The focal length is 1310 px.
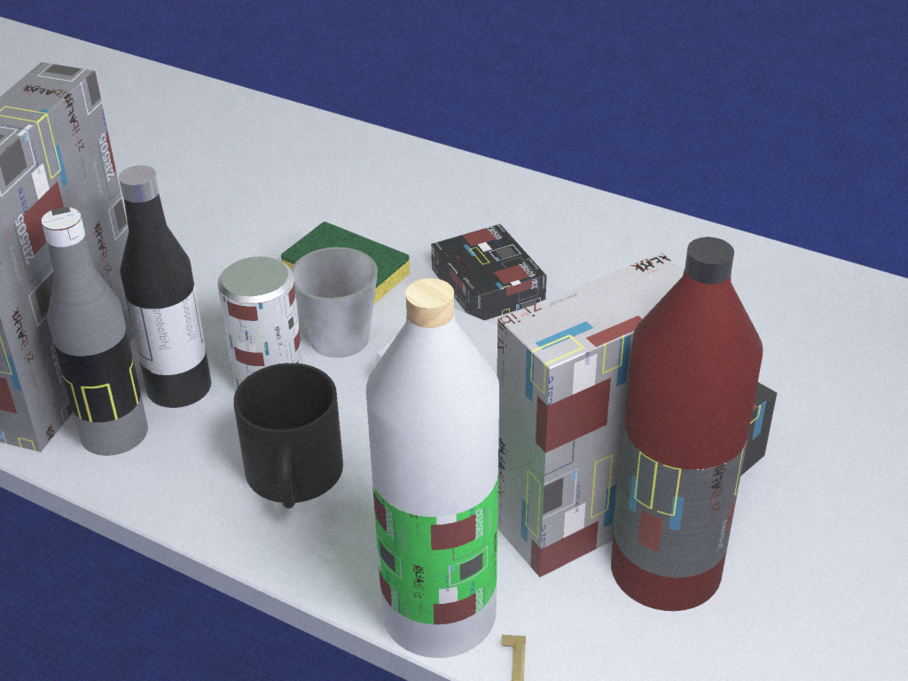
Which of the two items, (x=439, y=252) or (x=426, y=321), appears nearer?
(x=426, y=321)

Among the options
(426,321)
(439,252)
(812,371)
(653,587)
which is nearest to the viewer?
(426,321)

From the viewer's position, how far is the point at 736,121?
9.758 ft

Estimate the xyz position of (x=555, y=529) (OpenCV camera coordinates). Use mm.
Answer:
(78, 146, 1007)

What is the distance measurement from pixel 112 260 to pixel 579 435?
0.496m

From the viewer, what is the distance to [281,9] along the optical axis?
344.3 centimetres

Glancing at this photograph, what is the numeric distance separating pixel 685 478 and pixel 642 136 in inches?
83.07

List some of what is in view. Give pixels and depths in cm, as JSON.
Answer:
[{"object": "box", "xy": [489, 272], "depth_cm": 128.6}]

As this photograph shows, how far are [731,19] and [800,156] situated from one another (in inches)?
26.27

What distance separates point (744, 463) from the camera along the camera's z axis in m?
1.107

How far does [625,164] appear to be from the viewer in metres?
2.842

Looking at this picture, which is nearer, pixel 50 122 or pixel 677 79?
pixel 50 122

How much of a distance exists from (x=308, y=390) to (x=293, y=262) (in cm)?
23.8

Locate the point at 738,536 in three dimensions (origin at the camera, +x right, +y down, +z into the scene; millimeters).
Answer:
(232, 160, 1064)

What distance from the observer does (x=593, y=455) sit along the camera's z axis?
978 mm

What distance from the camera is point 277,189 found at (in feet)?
4.810

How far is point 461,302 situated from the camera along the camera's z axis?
1294 mm

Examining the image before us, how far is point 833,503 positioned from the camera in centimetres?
109.1
